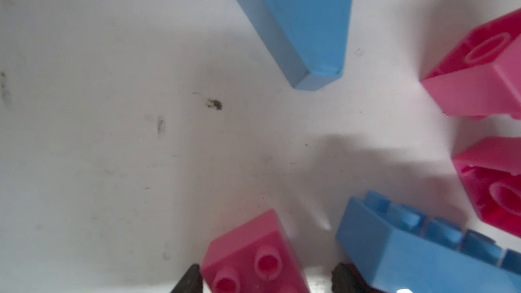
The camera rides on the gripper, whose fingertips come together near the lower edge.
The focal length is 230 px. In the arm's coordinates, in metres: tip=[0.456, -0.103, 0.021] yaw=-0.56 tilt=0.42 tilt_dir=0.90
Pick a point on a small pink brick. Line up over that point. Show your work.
Small pink brick: pixel (256, 284)
Spot straight below the gripper: (265, 277)
Offset right in the image ≈ -0.004 m
Offset up in the image ≈ 0.005 m, after correcting for the viewing angle (in raw pixels, the point is below the landing spot)
Image right, in the arm's axes = (cos(yaw), sin(yaw)) = (cos(-0.56), sin(-0.56)) = (0.847, -0.531)
Image up, in the arm's axes = (-sin(yaw), cos(yaw)) = (0.531, 0.847)
Move = offset right · image right + offset up · image up = -0.004 · (0.847, -0.531) + 0.005 · (0.531, 0.847) = (-0.001, 0.006) m
Goal = tip + move = (0.456, -0.103) + (-0.001, 0.006) = (0.455, -0.097) m
Distance to move = √((-0.001)² + 0.006²) = 0.006 m
Lined up already (within 0.02 m)? 0.006 < 0.02, so yes
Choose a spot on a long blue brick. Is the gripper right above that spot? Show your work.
Long blue brick: pixel (444, 263)
Spot straight below the gripper: (265, 277)
Offset right in the image ≈ 0.055 m
Offset up in the image ≈ 0.016 m
Image right, in the arm's axes = (cos(yaw), sin(yaw)) = (cos(-0.56), sin(-0.56)) = (0.847, -0.531)
Image up, in the arm's axes = (-sin(yaw), cos(yaw)) = (0.531, 0.847)
Move = offset right · image right + offset up · image up = 0.055 · (0.847, -0.531) + 0.016 · (0.531, 0.847) = (0.055, -0.016) m
Goal = tip + move = (0.456, -0.103) + (0.055, -0.016) = (0.511, -0.119) m
Distance to move = √(0.055² + (-0.016)²) = 0.057 m
Lined up (within 0.02 m)? 0.057 ≥ 0.02, so no
